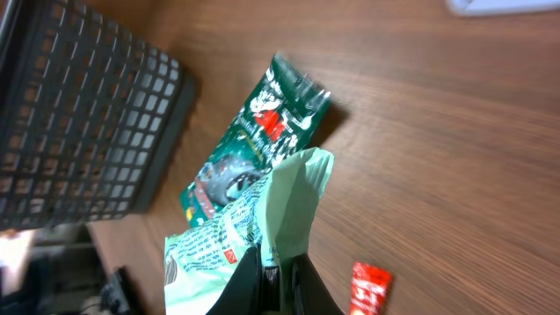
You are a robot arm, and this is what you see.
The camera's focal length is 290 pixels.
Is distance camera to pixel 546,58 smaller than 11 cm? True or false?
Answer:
False
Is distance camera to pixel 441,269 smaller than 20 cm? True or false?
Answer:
False
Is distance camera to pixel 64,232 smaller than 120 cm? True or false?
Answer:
False
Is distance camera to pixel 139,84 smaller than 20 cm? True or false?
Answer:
False
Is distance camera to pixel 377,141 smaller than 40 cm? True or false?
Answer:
True
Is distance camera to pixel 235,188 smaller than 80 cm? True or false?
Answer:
True
